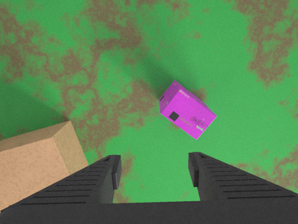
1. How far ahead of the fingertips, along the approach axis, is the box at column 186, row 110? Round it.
The box at column 186, row 110: 18 centimeters.
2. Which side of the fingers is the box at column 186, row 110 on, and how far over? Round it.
About 4 centimeters right, I think.
